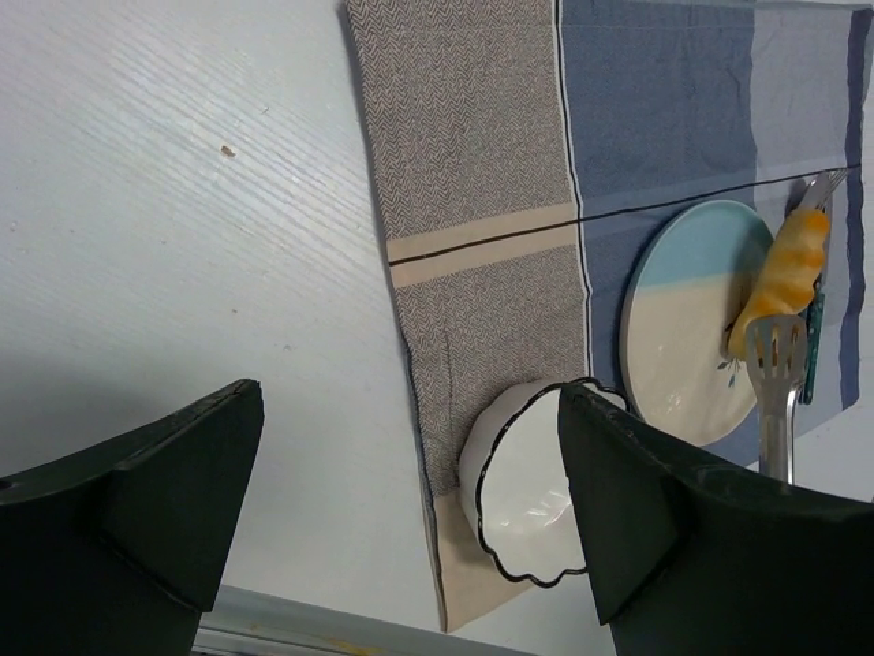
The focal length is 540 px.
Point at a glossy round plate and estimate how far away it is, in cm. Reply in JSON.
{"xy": [690, 287], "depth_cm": 43.4}
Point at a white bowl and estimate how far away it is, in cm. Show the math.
Location: (516, 506)
Edges: (506, 390), (528, 579)
Span in pixels = √((528 - 506)² + (579 - 390)²) = 190 px
True span ≈ 12.4 cm
Distance = focal length × true span / span in pixels = 540 × 12.4 / 190 = 35.2 cm
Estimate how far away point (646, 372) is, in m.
0.423
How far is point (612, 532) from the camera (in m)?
0.107
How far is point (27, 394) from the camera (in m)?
0.239
